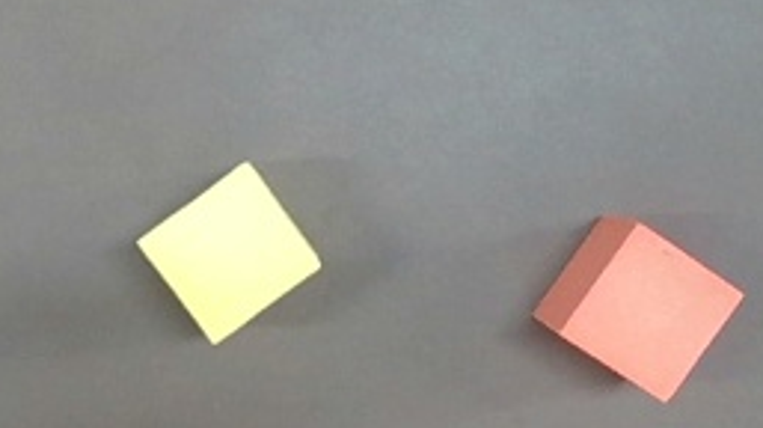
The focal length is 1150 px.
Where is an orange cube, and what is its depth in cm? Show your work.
Pixel: (636, 298)
Opposite edges: (573, 260), (702, 349)
Size in pixels = √((702 − 573)² + (349 − 260)²) = 157 px
True size ≈ 7.2 cm
Depth = focal length × true size ÷ size in pixels = 1150 × 7.2 ÷ 157 = 52.7 cm
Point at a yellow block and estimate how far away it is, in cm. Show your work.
Pixel: (227, 251)
Opposite edges: (175, 293), (286, 213)
Size in pixels = √((286 − 175)² + (293 − 213)²) = 137 px
True size ≈ 6.3 cm
Depth = focal length × true size ÷ size in pixels = 1150 × 6.3 ÷ 137 = 52.9 cm
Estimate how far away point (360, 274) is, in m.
0.585
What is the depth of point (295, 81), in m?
0.574
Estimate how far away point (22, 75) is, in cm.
58.1
